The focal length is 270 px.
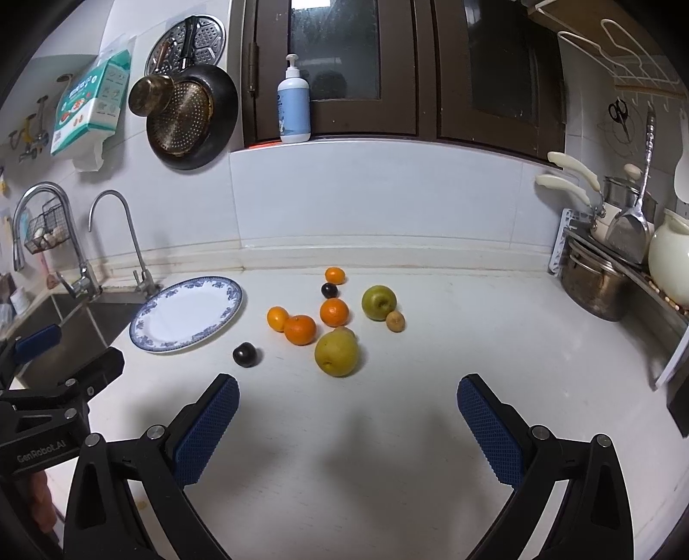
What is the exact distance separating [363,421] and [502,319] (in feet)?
0.916

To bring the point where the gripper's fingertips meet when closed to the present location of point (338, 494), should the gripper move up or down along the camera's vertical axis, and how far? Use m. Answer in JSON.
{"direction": "down", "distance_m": 0.126}

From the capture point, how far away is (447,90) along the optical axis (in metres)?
0.391

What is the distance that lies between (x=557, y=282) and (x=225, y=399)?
2.158 feet

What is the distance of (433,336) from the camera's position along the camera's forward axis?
34.6 cm

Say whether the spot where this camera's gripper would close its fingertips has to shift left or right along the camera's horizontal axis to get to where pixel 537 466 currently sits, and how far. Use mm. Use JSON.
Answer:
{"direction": "right", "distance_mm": 51}

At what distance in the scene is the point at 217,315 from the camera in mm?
382

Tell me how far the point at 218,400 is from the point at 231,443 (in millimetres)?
172

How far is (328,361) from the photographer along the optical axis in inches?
10.73

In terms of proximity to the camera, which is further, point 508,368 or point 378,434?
point 508,368

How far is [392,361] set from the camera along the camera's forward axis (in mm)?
311

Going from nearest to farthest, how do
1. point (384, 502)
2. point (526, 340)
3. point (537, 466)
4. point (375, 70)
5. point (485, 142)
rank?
point (537, 466), point (384, 502), point (526, 340), point (375, 70), point (485, 142)

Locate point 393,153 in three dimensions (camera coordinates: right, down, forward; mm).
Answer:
(81, -255, 421)

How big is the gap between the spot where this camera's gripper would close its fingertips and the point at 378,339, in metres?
0.220

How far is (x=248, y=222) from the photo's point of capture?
0.496m

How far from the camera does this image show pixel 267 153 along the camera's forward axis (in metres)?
0.423

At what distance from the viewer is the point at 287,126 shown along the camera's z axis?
1.322ft

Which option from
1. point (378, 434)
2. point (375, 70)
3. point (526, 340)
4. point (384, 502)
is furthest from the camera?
point (375, 70)

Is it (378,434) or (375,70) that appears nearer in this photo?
(378,434)

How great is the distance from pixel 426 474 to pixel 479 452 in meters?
0.057

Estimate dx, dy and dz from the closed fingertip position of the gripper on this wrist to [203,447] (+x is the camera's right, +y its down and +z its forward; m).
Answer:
(-0.051, 0.016, -0.058)

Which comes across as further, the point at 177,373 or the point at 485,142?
the point at 485,142

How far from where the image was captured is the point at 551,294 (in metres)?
0.433

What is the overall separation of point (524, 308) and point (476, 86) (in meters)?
0.466

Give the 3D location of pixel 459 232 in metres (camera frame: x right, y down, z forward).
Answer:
(0.225, -0.129, 0.495)

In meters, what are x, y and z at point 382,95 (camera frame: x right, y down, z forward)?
(0.067, -0.398, 0.414)
